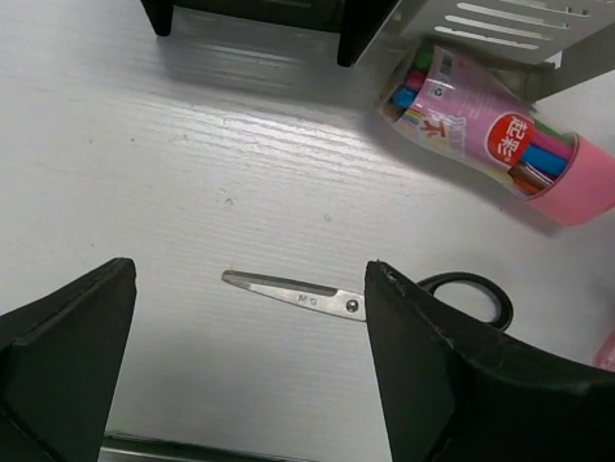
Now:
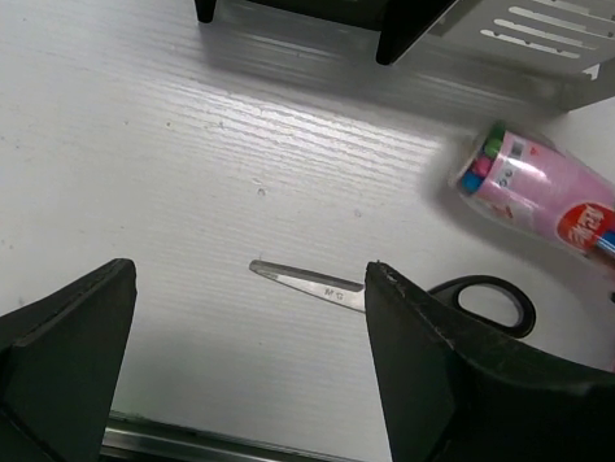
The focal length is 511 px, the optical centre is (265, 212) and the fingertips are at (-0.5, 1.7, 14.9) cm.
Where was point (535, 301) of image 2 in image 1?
[510, 296]
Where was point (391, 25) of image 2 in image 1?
[348, 26]
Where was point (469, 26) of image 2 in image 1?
[423, 23]
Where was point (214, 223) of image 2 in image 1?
[184, 236]
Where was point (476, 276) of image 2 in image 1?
[451, 273]
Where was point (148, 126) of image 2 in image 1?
[113, 143]
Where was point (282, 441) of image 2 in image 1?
[267, 450]
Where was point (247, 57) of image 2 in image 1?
[207, 68]
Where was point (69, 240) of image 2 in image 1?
[40, 261]
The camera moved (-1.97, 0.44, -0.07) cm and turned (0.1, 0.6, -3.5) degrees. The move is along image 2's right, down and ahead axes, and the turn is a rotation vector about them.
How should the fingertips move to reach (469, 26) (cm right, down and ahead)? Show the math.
Match in image 1: (423, 23)
Lens distortion: small
With the camera's turn undone = (423, 23) rotated by (-0.1, -0.6, 3.5) degrees = (428, 34)
Parallax in x = 428 - 469 = -41 px
Pixels from centre = 428 - 265 = 163 px
Depth = (focal length × move right - pixels from centre × move ahead) / parallax = (511 × (-1.97) - 163 × (-0.07)) / (-41) = (-1006.67 - (-11.41)) / (-41) = -995.26 / (-41) = 24.3 cm
Right of the camera = (x - centre x) × depth / focal length = (469 - 265) × 24.3 / 511 = 9.7 cm
Down from the camera = (y - centre y) × depth / focal length = (26 - 212) × 24.3 / 511 = -8.8 cm
Offset = (right, down, depth) - fingertips = (9.7, -8.8, 24.3) - (-0.5, 1.7, 14.9) = (10.2, -10.5, 9.4) cm
Between the fingers? no
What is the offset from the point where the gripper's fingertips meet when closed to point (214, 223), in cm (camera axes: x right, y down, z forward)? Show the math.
Match in image 1: (184, 236)
Lens distortion: small
With the camera's turn undone = (184, 236) rotated by (-0.1, -0.6, 3.5) degrees = (177, 232)
Parallax in x = 177 - 214 = -37 px
Pixels from centre = 177 - 265 = -88 px
Depth = (focal length × move right - pixels from centre × move ahead) / parallax = (511 × (-1.97) - (-88) × (-0.07)) / (-37) = (-1006.67 - 6.16) / (-37) = -1012.83 / (-37) = 27.4 cm
Right of the camera = (x - centre x) × depth / focal length = (214 - 265) × 27.4 / 511 = -2.7 cm
Down from the camera = (y - centre y) × depth / focal length = (223 - 212) × 27.4 / 511 = 0.6 cm
Offset = (right, down, depth) - fingertips = (-2.7, 0.6, 27.4) - (-0.5, 1.7, 14.9) = (-2.2, -1.1, 12.5) cm
Between the fingers? no
